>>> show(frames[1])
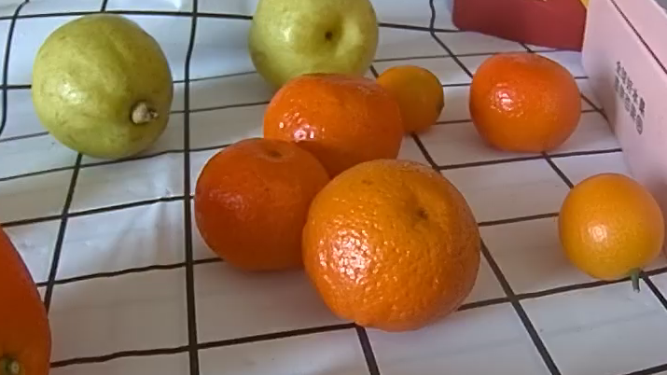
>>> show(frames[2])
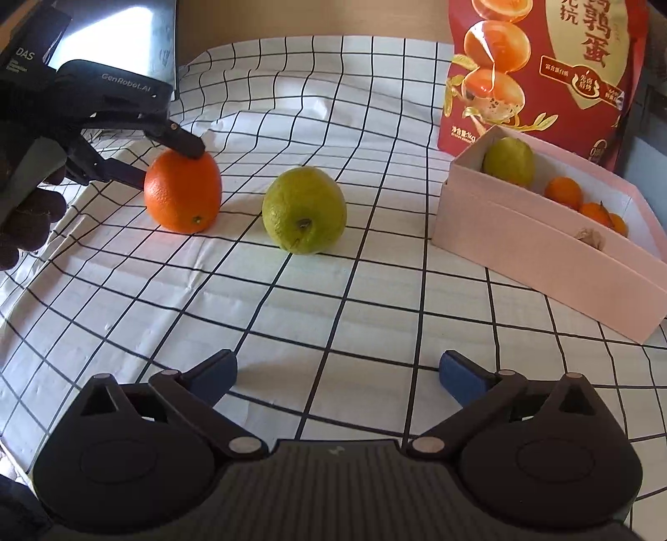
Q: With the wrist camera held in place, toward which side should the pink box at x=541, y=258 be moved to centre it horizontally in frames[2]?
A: left
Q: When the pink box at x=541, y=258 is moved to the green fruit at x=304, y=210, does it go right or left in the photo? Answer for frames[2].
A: left
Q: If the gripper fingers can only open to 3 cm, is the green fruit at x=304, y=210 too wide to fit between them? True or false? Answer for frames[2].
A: true
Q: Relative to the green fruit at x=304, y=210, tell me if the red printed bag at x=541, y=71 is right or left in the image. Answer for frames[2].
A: right
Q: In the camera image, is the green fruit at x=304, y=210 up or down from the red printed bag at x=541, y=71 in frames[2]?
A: down
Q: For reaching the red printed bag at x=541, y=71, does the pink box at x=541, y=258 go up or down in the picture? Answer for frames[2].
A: up
